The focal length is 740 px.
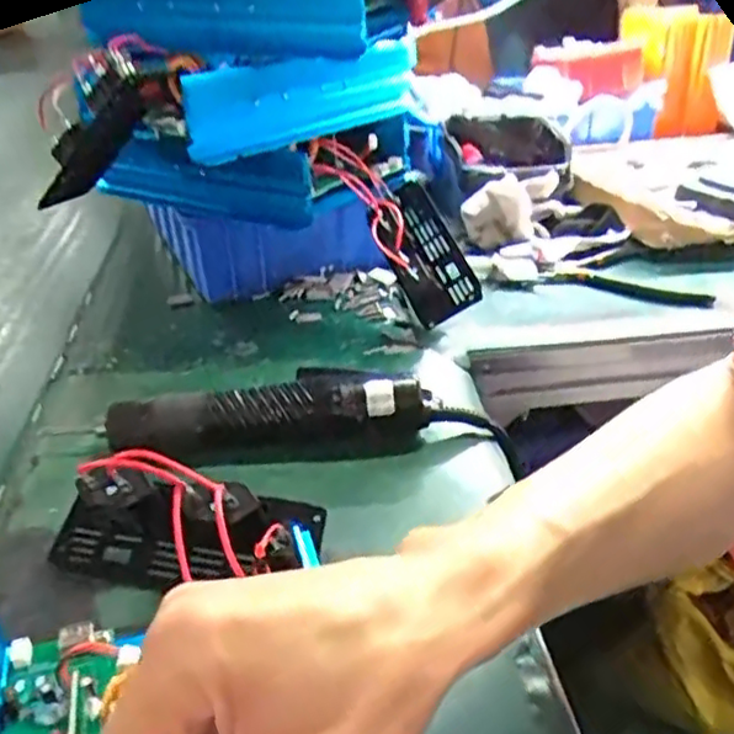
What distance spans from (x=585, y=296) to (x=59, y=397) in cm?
43.5

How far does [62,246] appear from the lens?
856 mm

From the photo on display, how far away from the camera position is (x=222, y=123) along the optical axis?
523 millimetres

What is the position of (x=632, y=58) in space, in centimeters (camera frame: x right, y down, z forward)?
(30.7, -35.6, 85.9)

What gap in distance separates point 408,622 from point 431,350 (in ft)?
1.259

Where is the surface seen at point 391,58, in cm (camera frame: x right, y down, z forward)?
(2.1, -27.2, 65.6)

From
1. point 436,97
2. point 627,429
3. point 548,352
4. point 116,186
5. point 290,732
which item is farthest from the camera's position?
point 436,97

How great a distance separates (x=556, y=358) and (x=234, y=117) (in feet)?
0.984

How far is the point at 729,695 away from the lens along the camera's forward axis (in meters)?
0.971

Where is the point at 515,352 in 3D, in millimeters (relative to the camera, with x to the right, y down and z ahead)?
(114, -11, 572)

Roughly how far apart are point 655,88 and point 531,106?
149 millimetres

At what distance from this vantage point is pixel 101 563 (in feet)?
1.261

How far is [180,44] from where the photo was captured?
1.803 ft

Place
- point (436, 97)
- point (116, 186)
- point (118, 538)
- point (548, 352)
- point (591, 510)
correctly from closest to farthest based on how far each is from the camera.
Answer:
1. point (591, 510)
2. point (118, 538)
3. point (548, 352)
4. point (116, 186)
5. point (436, 97)

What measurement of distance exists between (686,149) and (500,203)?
31.0 cm

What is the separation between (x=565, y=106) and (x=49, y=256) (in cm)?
60.9

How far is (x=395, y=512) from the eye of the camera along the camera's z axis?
1.413ft

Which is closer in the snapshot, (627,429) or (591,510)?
(591,510)

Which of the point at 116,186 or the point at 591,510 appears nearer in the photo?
the point at 591,510

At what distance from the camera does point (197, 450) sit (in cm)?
45.4

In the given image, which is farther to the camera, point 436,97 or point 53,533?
point 436,97

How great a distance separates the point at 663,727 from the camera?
3.169ft

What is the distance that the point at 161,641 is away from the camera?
0.194 metres
